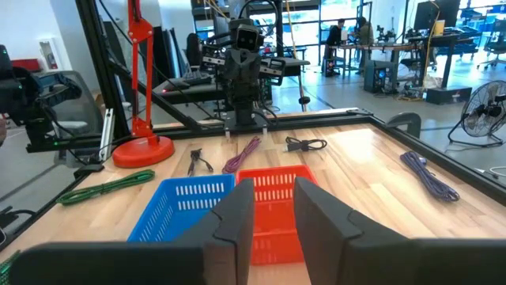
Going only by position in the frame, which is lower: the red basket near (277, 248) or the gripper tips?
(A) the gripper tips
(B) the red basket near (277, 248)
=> (B) the red basket near (277, 248)
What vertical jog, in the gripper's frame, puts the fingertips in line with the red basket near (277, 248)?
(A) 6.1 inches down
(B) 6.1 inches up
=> (A) 6.1 inches down
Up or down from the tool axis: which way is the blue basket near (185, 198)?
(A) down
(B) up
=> (A) down
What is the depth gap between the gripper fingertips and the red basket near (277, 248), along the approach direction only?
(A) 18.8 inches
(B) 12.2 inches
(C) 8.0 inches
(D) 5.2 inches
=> (D) 5.2 inches
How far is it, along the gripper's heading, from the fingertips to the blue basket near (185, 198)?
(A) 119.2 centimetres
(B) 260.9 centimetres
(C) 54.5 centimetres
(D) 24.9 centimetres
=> (D) 24.9 centimetres
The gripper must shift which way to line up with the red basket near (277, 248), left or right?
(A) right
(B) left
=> (A) right
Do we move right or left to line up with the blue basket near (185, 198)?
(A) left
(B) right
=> (A) left
